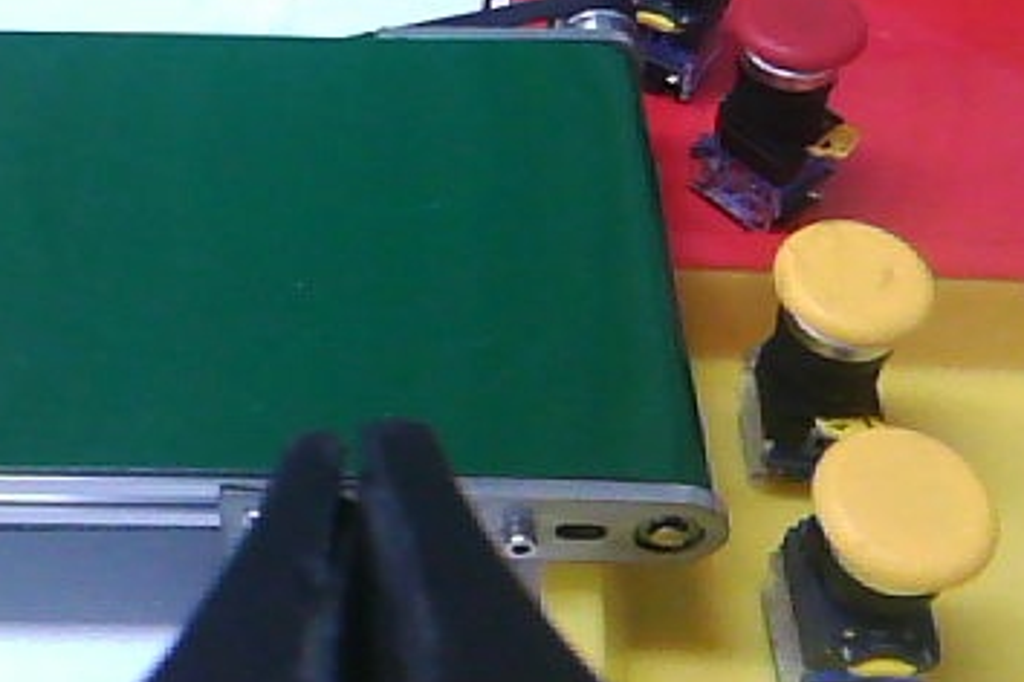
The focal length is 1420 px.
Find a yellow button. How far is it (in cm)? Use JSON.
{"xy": [903, 510], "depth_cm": 30.3}
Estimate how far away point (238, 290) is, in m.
0.355
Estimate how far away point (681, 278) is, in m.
0.412
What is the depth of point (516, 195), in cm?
37.8
